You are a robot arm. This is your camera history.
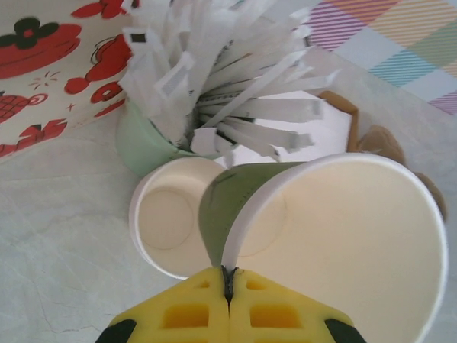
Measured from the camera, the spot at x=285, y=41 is 208 mm away.
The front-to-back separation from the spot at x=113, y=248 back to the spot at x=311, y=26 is 146 mm.
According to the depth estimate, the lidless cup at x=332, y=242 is 159 mm from the camera.
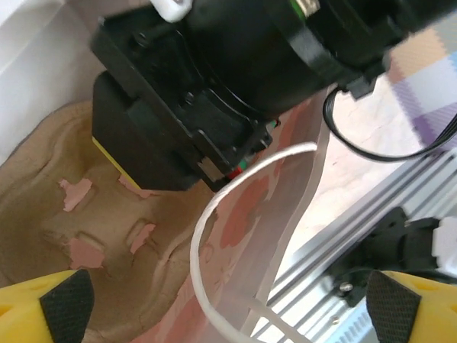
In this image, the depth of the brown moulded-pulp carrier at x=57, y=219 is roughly 159 mm.
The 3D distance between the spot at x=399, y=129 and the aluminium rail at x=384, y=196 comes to 144 mm.
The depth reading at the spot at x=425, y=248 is 364 mm.
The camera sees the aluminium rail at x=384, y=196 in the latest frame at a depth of 533 mm.
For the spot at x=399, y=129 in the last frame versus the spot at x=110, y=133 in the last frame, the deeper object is the spot at x=399, y=129 in the last frame.
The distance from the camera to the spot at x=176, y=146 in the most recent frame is 105 mm.
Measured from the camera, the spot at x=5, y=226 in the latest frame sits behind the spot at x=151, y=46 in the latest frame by 44 mm.
